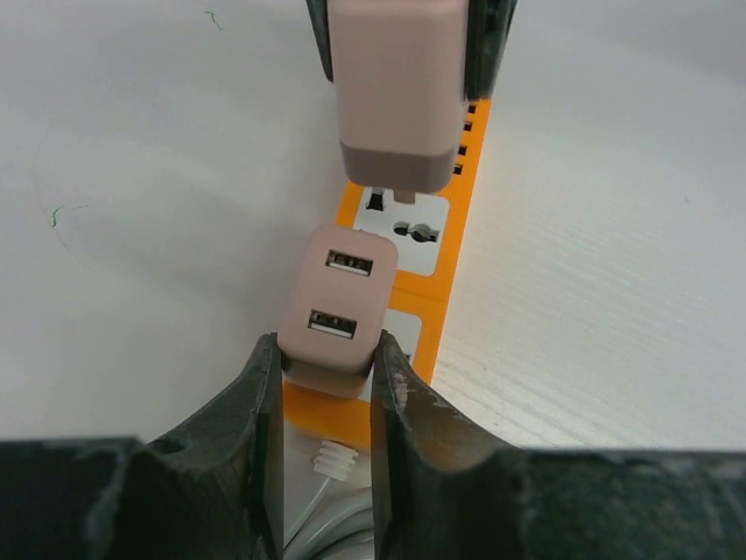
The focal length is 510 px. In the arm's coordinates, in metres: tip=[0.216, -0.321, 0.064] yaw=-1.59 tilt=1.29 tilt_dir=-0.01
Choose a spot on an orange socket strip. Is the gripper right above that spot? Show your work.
Orange socket strip: pixel (329, 417)
Spot straight below the gripper: (332, 345)
Offset right in the picture ≈ -0.002 m
Offset up in the picture ≈ -0.018 m
Picture right, in the arm's axes = (cos(yaw), sin(yaw)) = (cos(-1.59), sin(-1.59)) = (-0.019, -1.000)
Picture up, in the arm's axes = (-sin(yaw), cos(yaw)) = (1.000, -0.019)
Move = offset right * picture right + offset up * picture up = -0.002 * (-0.019, -1.000) + (-0.018) * (1.000, -0.019) = (-0.018, 0.002) m
New position = tip + move = (0.216, -0.321) + (-0.018, 0.002) = (0.198, -0.319) m
Length of the move = sqrt((-0.018)^2 + 0.002^2) = 0.018 m
Lined up (within 0.02 m)? 0.018 < 0.02, so yes
